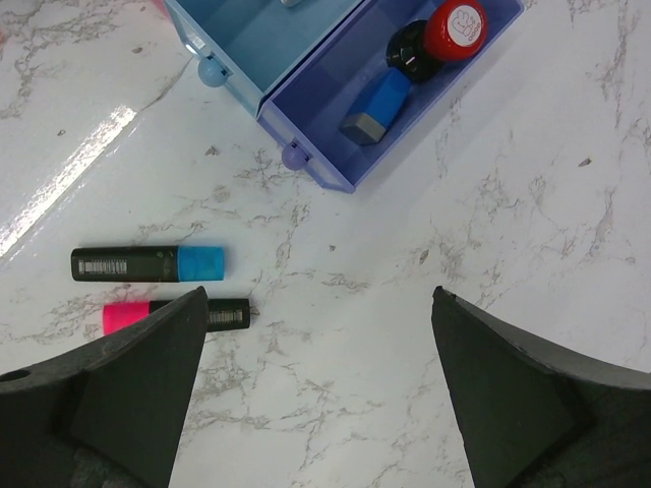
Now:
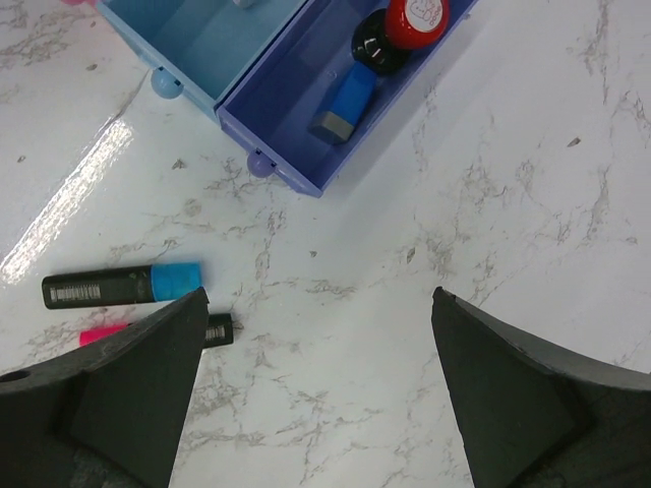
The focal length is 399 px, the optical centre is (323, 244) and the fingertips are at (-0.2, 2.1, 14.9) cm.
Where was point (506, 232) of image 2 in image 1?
[514, 242]
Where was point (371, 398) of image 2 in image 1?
[374, 391]
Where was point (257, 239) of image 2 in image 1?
[281, 229]
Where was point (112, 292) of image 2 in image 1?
[138, 269]
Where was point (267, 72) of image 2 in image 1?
[307, 70]
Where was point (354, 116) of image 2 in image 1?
[387, 119]
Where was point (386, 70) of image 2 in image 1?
[417, 78]
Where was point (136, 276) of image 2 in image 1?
[163, 255]
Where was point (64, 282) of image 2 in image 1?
[93, 255]
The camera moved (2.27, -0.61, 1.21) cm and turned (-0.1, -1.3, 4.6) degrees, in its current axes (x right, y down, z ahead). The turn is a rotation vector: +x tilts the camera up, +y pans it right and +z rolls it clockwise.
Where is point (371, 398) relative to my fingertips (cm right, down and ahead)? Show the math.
In image 1: (374, 391)
Lens distortion: small
With the camera's turn undone = (374, 391) rotated by (0.1, 1.3, -4.6) degrees = (395, 386)
Disparity in x = 395 − 371 = 24 px
Pixels from centre = 395 − 323 = 72 px
Depth = (focal length × move right − pixels from centre × move ahead) ÷ disparity = (399 × 2.27 − 72 × 1.21) ÷ 24 = (905.73 − 87.12) ÷ 24 = 818.61 ÷ 24 = 34.1 cm
Right of the camera = (x − centre x) × depth ÷ focal length = (371 − 323) × 34.1 ÷ 399 = 4.1 cm
Down from the camera = (y − centre y) × depth ÷ focal length = (398 − 244) × 34.1 ÷ 399 = 13.2 cm
From the fingertips = (right, down, depth) − fingertips = (4.1, 13.2, 34.1) − (-0.2, 2.1, 14.9) = (4.3, 11.1, 19.2) cm
Between the fingers? no
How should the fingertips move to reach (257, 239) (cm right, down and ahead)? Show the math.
In image 1: (281, 229)
Lens distortion: small
With the camera's turn undone = (281, 229) rotated by (0.1, 1.3, -4.6) degrees = (289, 231)
Disparity in x = 289 − 257 = 32 px
Pixels from centre = 289 − 323 = -34 px
Depth = (focal length × move right − pixels from centre × move ahead) ÷ disparity = (399 × 2.27 − (-34) × 1.21) ÷ 32 = (905.73 − (-41.14)) ÷ 32 = 946.87 ÷ 32 = 29.6 cm
Right of the camera = (x − centre x) × depth ÷ focal length = (257 − 323) × 29.6 ÷ 399 = -4.9 cm
Down from the camera = (y − centre y) × depth ÷ focal length = (239 − 244) × 29.6 ÷ 399 = -0.4 cm
From the fingertips = (right, down, depth) − fingertips = (-4.9, -0.4, 29.6) − (-0.2, 2.1, 14.9) = (-4.7, -2.5, 14.7) cm
Between the fingers? no
